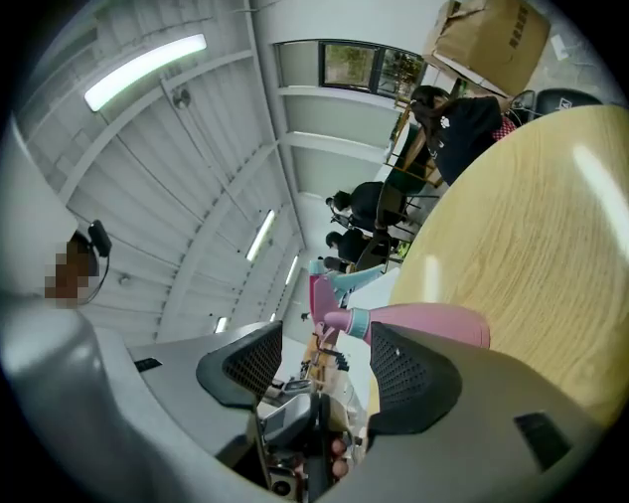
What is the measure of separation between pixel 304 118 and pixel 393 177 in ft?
6.129

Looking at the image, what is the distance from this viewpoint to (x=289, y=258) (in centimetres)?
432.6

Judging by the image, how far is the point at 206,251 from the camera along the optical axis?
6.599 ft

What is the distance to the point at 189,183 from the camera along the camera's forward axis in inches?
55.93

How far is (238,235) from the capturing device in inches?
105.24

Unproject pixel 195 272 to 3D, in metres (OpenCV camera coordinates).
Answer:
(-1.762, 0.316, 1.890)

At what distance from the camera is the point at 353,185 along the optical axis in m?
3.106

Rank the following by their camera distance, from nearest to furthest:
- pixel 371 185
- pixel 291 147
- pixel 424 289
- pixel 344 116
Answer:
pixel 424 289 → pixel 371 185 → pixel 344 116 → pixel 291 147

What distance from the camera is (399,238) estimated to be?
2032 mm

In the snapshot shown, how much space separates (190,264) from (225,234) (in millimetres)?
828

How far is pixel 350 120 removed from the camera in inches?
74.83

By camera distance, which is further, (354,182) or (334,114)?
(354,182)

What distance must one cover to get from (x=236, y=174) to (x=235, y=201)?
50.1 centimetres

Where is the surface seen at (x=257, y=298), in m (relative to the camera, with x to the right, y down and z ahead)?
(-1.512, 1.256, 3.786)

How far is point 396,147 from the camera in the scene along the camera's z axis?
4.637 ft

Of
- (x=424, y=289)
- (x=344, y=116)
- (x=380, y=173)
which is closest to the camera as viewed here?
(x=424, y=289)

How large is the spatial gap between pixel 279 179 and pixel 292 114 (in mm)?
1455

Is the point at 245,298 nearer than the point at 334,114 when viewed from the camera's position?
No

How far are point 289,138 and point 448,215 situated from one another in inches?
122.59

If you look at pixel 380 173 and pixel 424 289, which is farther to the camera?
pixel 380 173

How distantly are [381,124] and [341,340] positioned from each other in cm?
303.3

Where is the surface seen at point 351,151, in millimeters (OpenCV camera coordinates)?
(624, -1733, 2270)

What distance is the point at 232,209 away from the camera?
90.14 inches
